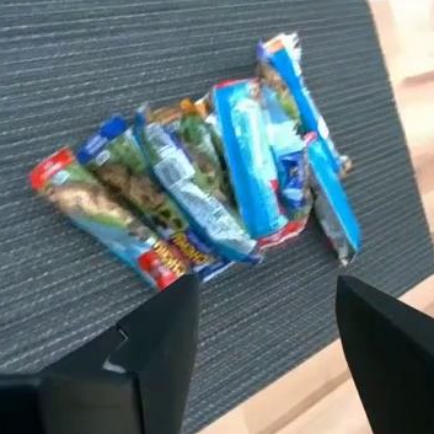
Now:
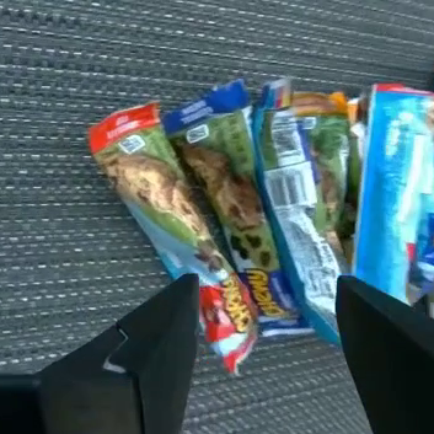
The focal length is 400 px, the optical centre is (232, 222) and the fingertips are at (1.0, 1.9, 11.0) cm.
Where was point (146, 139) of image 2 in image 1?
[69, 171]
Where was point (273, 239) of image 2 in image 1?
[177, 207]
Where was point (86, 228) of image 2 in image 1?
[51, 244]
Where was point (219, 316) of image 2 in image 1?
[161, 271]
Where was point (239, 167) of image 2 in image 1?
[136, 169]
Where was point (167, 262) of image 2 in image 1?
[115, 249]
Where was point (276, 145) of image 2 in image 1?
[154, 147]
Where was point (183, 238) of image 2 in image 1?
[115, 225]
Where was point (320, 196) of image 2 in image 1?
[198, 169]
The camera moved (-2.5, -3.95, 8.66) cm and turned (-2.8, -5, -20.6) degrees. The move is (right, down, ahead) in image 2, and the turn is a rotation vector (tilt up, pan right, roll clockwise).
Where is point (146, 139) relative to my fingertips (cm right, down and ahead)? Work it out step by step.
In image 1: (69, 171)
Lens distortion: small
Without the rotation = (69, 171) rotated by (2.8, 5, 20.6) degrees = (137, 106)
Shift in y = 106 - 139 = -33 px
Pixels from centre = 106 - 222 = -116 px
Depth = (focal length · move down - pixels from centre · move ahead) / shift = (400 · (-3.95) - (-116) · 8.66) / (-33) = (-1580 - (-1004.56)) / (-33) = -575.44 / (-33) = 17.4 cm
Right of the camera = (x - centre x) · depth / focal length = (146 - 232) · 17.4 / 400 = -3.7 cm
Down from the camera = (y - centre y) · depth / focal length = (139 - 222) · 17.4 / 400 = -3.6 cm
Offset = (right, down, depth) - fingertips = (-3.7, -3.6, 17.4) - (1.0, 1.9, 11.0) = (-4.7, -5.5, 6.4) cm
Would closing now pinch that exact spot? no
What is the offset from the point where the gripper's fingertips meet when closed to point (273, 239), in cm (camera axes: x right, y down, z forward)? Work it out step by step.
In image 1: (177, 207)
Lens distortion: small
Without the rotation = (177, 207) rotated by (2.8, 5, 20.6) degrees = (224, 176)
Shift in y = 176 - 239 = -63 px
Pixels from centre = 176 - 222 = -46 px
Depth = (focal length · move down - pixels from centre · move ahead) / shift = (400 · (-3.95) - (-46) · 8.66) / (-63) = (-1580 - (-398.36)) / (-63) = -1181.64 / (-63) = 18.8 cm
Right of the camera = (x - centre x) · depth / focal length = (273 - 232) · 18.8 / 400 = 1.9 cm
Down from the camera = (y - centre y) · depth / focal length = (239 - 222) · 18.8 / 400 = 0.8 cm
Offset = (right, down, depth) - fingertips = (1.9, 0.8, 18.8) - (1.0, 1.9, 11.0) = (0.9, -1.1, 7.8) cm
Would closing now pinch that exact spot? no
